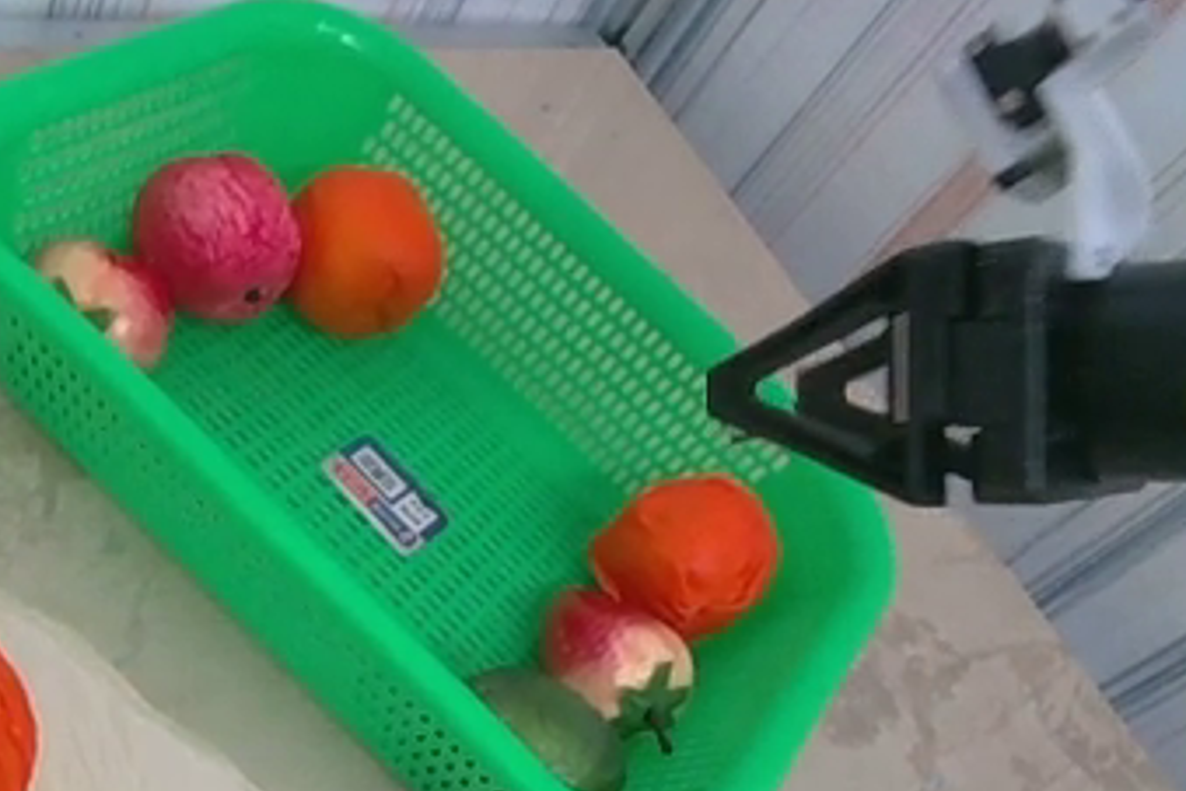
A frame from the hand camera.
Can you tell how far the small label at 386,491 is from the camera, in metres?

Around 0.594 metres.

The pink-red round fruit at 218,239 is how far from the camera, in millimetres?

Around 551 millimetres.

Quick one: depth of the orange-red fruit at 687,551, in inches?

Around 22.5 inches.

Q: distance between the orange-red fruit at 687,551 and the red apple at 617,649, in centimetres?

Around 6.1 centimetres.

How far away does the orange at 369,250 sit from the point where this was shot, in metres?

Around 0.587 metres.

